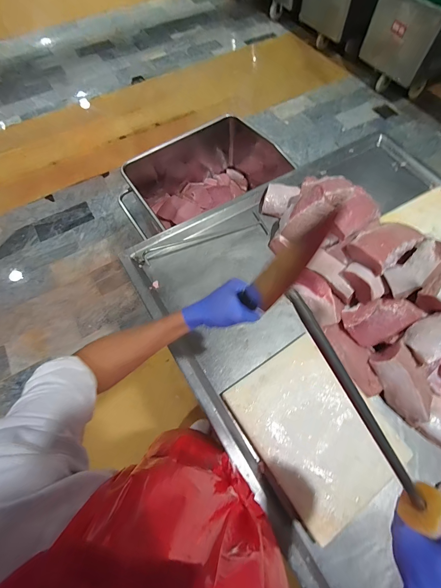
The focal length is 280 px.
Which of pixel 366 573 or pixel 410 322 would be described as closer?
pixel 366 573

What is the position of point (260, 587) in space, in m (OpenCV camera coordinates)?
(0.040, 0.290, 0.279)

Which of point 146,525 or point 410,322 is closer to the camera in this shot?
point 146,525

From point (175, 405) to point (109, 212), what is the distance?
133.7 centimetres

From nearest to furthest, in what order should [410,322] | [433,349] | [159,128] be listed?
[433,349], [410,322], [159,128]

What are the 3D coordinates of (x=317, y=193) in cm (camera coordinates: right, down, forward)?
(27.0, -28.0, 78.7)

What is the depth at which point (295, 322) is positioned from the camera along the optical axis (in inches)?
30.97

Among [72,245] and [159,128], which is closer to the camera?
[72,245]

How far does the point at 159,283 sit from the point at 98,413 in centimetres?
78.6

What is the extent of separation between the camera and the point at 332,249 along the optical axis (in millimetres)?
787

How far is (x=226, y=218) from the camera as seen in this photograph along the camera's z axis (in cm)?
93.4

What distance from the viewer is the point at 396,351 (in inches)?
26.54

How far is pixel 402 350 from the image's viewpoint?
0.670 m

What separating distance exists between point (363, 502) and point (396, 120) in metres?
2.603

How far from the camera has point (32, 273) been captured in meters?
1.743

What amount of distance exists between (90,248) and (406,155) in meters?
1.718

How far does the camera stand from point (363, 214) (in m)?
0.770

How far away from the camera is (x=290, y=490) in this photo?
0.614 metres

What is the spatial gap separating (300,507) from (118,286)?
1464mm

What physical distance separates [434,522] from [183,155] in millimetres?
1630

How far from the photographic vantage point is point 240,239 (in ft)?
2.960

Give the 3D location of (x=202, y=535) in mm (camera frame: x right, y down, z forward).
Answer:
(-19, 263, 307)

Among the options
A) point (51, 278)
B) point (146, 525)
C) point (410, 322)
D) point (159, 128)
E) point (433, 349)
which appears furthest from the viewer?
point (159, 128)
